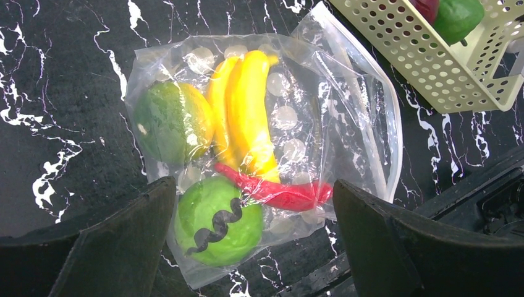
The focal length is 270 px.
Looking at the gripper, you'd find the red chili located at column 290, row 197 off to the right in this shot.
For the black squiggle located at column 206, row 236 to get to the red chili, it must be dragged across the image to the right.
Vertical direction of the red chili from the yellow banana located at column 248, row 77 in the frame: down
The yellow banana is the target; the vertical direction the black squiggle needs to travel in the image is up.
